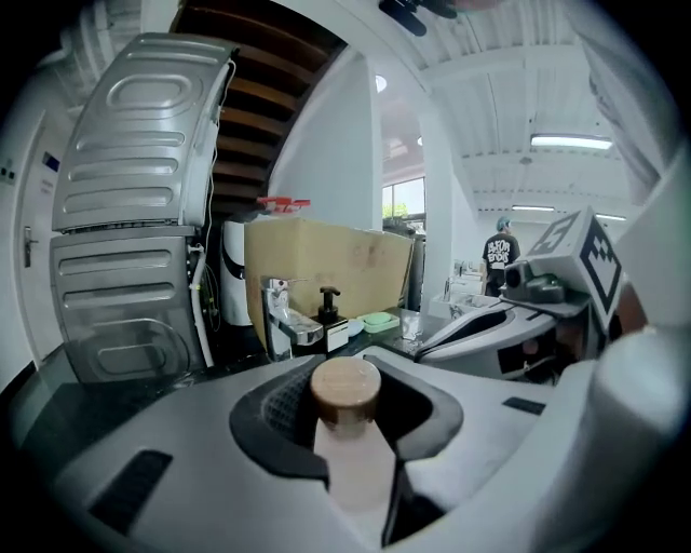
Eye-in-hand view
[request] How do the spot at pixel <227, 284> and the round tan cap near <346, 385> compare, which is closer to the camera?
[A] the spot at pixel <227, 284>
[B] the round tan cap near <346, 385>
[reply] [B]
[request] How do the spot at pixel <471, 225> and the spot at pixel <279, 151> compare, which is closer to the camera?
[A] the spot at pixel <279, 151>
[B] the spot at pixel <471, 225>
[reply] [A]
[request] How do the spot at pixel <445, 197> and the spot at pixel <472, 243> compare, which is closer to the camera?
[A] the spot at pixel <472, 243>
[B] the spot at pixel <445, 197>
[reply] [B]
